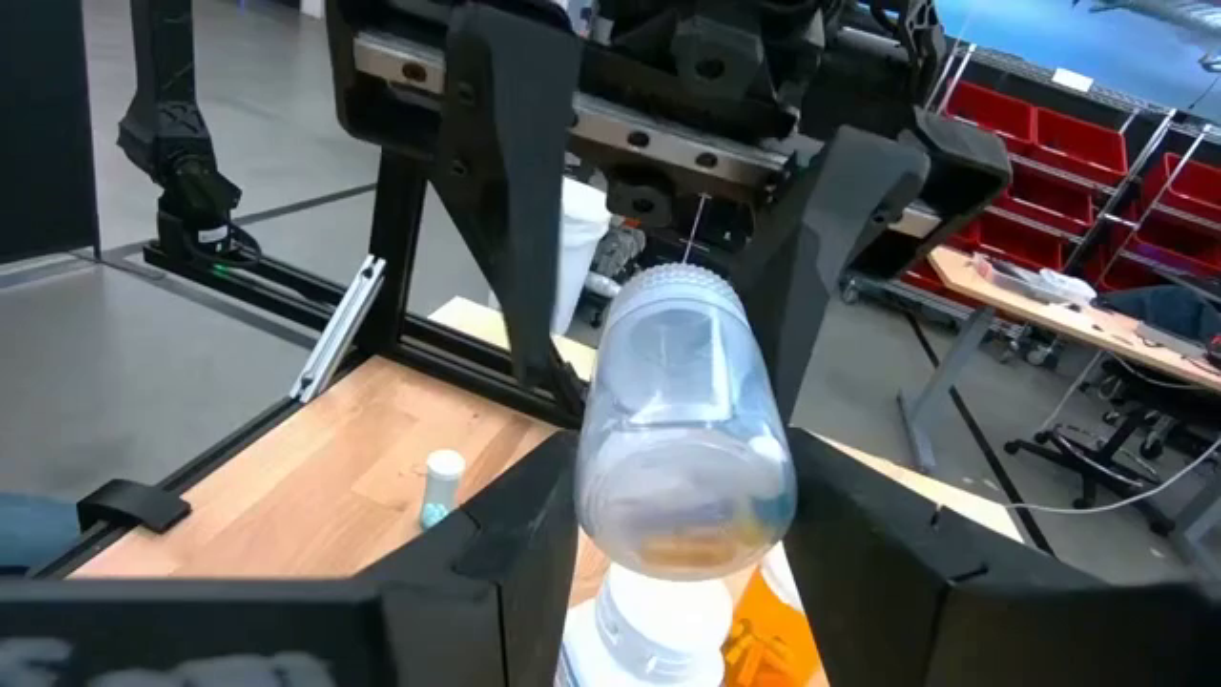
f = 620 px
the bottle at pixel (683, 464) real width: 2.9 centimetres.
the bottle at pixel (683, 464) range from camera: 8.0 centimetres.
